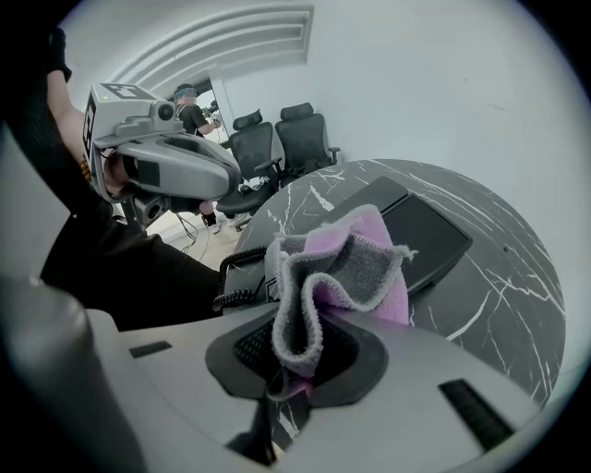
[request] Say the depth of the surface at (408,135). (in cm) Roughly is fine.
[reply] ~51 centimetres
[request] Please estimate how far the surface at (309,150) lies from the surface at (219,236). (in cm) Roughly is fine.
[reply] ~145 centimetres
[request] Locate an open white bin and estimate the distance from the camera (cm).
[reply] I don't see the open white bin anywhere in the frame.
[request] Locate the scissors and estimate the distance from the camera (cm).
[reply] I don't see any scissors in this image.
